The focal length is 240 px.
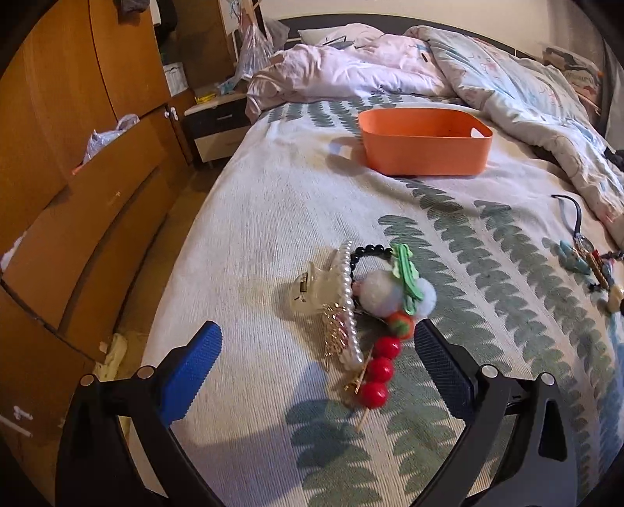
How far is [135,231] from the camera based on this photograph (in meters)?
0.72

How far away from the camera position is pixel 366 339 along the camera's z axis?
16.7 centimetres

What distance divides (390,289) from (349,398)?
0.08m

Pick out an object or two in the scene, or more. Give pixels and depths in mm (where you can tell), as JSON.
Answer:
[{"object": "red bead string", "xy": [380, 371]}, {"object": "bedspread", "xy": [273, 195], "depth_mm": 295}, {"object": "pearl clip", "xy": [347, 296], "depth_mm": 161}, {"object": "orange basket", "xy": [425, 142], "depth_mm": 253}]

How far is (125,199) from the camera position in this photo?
0.62 meters

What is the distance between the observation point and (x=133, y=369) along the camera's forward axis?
0.57 m

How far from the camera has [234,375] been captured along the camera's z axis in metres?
0.15

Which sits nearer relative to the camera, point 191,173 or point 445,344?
point 445,344

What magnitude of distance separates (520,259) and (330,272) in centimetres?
20.6

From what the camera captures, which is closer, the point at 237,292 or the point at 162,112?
the point at 237,292

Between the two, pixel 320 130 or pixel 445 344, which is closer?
pixel 445 344

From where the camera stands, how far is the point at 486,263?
19.8 centimetres

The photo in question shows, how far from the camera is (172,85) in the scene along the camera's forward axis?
1.03 metres

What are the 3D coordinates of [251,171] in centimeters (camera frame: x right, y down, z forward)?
(-10.1, -13.4, 36.7)

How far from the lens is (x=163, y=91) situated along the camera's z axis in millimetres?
887

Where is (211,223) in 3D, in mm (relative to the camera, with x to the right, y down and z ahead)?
(-134, -41, 295)

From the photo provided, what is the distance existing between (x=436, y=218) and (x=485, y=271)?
0.277 feet

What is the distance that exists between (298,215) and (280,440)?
0.21 m
